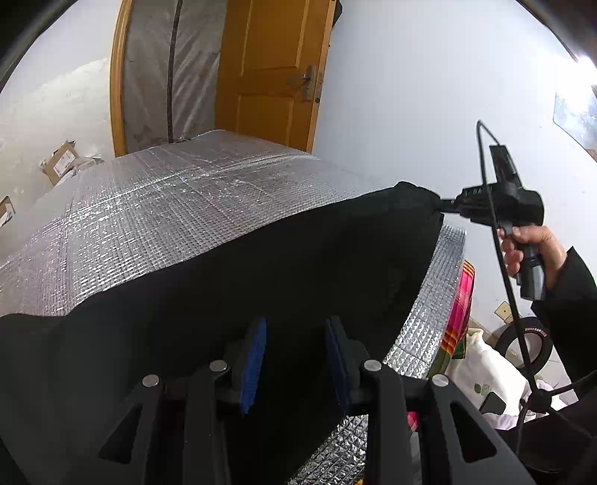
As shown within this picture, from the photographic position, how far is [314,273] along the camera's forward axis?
6.80 inches

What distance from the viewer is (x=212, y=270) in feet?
0.521

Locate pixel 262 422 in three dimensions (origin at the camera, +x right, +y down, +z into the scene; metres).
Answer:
(-0.017, 0.080, 0.093)

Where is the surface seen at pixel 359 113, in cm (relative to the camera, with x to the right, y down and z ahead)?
(29.9, -70.0, 88.7)

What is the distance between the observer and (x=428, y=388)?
0.062 metres

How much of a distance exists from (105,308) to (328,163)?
442mm

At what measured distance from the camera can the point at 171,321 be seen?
0.124 metres

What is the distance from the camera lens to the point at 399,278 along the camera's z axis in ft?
0.615

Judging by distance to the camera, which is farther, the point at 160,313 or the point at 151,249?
the point at 151,249

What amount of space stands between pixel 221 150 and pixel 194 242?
341 millimetres

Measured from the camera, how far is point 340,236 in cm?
21.2

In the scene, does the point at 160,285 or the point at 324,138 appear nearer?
the point at 160,285

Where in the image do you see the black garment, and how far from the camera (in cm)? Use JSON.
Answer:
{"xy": [243, 284], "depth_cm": 15.5}

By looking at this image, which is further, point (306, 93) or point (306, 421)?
point (306, 93)

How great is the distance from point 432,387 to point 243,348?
2.95 inches

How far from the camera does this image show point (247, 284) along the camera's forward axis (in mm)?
155

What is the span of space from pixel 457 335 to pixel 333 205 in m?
0.193

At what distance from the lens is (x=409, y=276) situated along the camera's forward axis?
19.2 cm

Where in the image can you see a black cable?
(496, 239)
